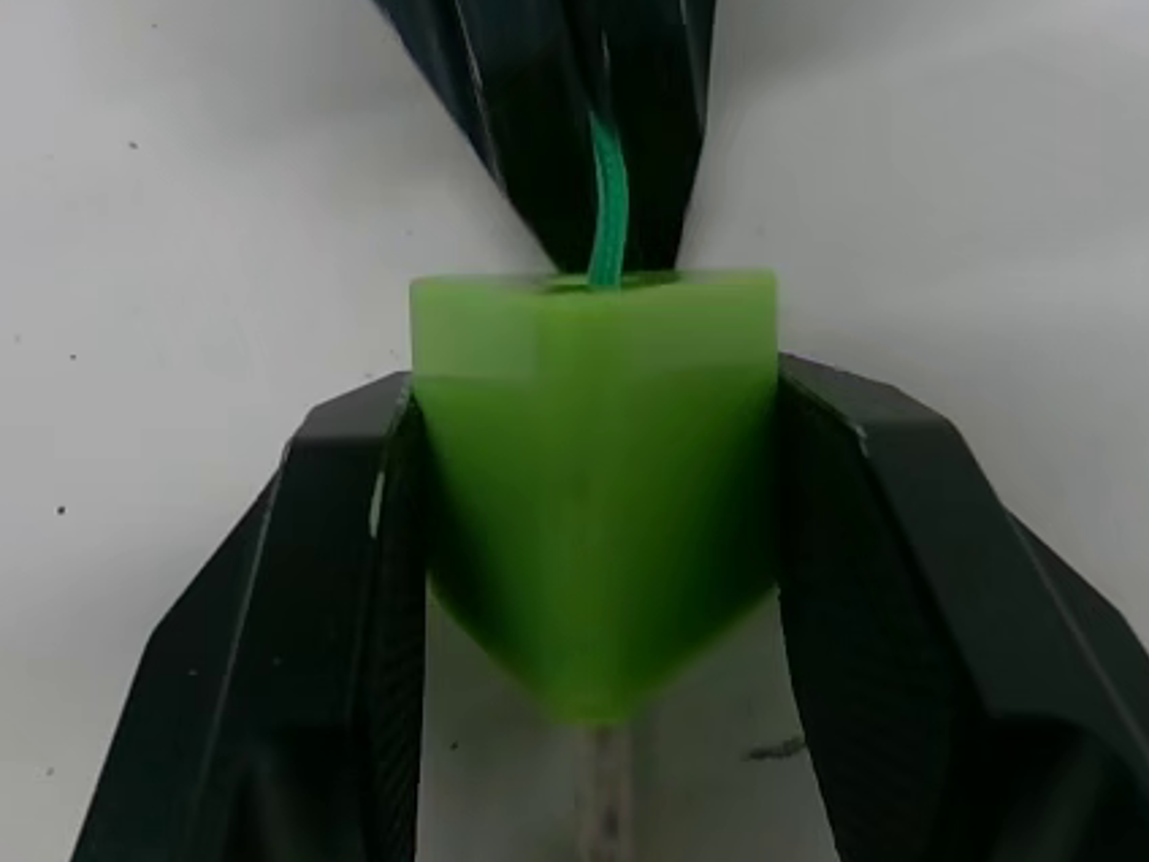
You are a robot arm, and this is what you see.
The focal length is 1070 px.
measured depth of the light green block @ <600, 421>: 7.4 cm
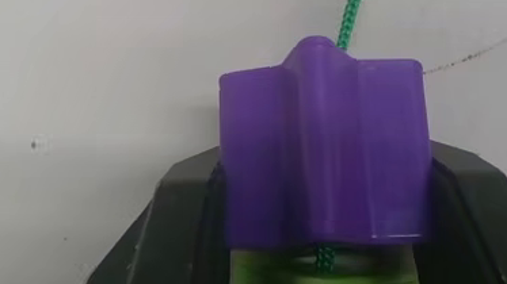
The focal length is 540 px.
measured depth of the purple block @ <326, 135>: 7.8 cm
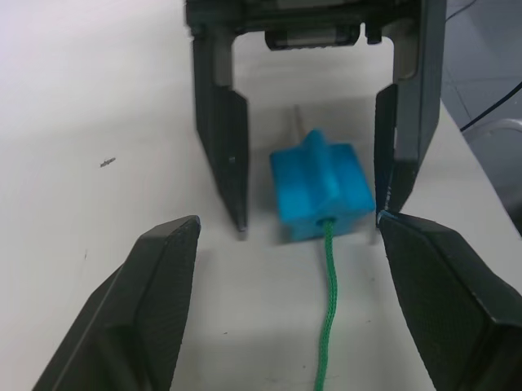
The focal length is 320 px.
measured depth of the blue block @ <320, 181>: 10.4 cm
